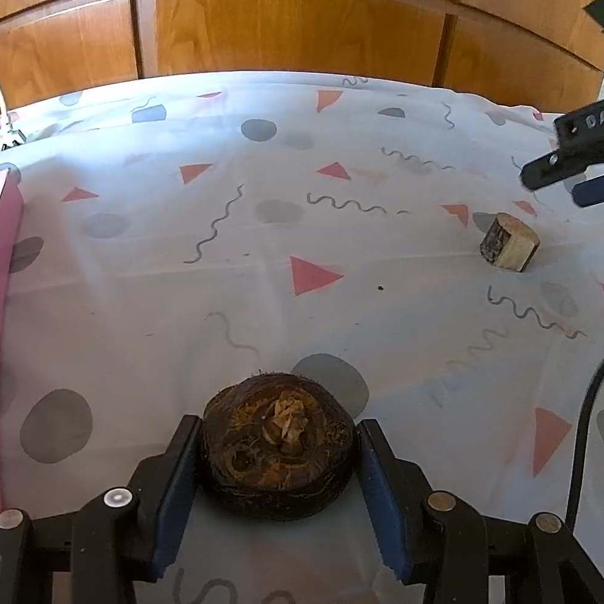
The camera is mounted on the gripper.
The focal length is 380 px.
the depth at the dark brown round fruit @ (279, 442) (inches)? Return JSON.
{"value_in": 3.8}
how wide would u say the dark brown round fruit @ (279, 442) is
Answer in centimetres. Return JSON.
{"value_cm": 4.5}
